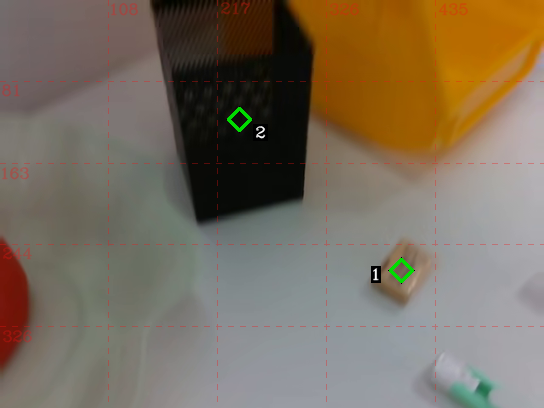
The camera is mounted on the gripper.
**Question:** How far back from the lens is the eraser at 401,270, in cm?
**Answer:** I'd estimate 28.4 cm.

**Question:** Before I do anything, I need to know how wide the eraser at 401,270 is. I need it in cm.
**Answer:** Approximately 2.3 cm.

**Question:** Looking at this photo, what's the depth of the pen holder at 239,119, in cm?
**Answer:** Around 27.0 cm.

